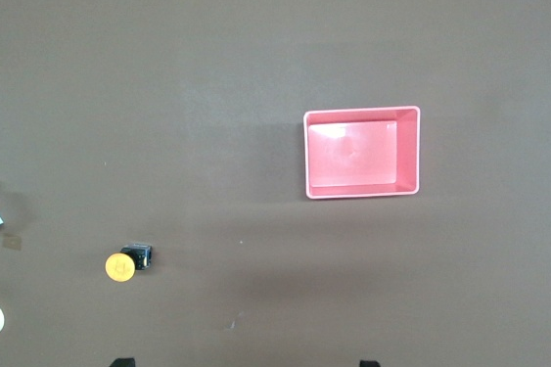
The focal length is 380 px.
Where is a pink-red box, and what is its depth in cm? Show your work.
Location: (360, 152)
Edge pixels: (306, 155), (419, 150)
Span in the image = √((419 − 306)² + (155 − 150)²) = 113 px
True span ≈ 15.4 cm
Depth = focal length × true span ÷ span in the image = 380 × 15.4 ÷ 113 = 51.8 cm
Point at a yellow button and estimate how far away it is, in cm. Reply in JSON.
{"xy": [123, 263], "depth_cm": 50.0}
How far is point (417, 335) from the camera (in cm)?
59.4
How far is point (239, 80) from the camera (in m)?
0.53
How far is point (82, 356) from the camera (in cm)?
60.9
